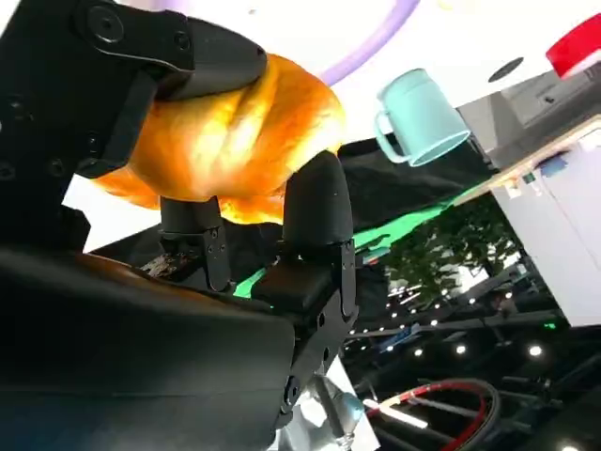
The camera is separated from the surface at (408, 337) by 5.3 m.
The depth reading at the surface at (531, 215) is 2.5 m.
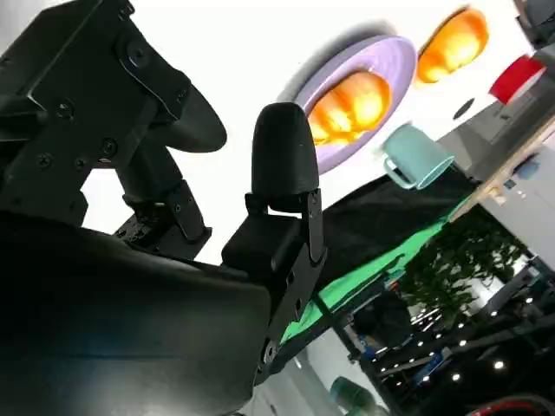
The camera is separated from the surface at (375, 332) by 3.4 m.
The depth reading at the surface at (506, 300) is 4.7 m.
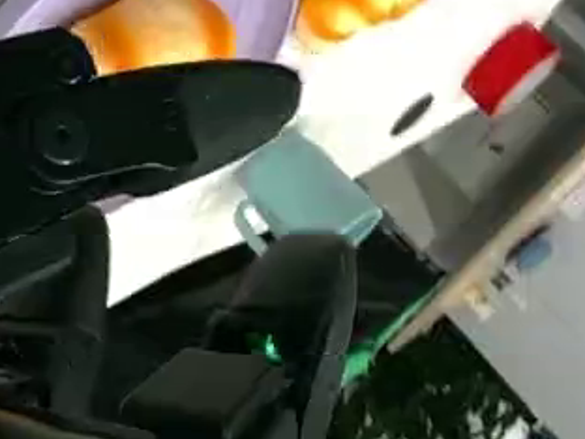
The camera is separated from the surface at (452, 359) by 4.5 m.
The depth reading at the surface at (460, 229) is 2.4 m.
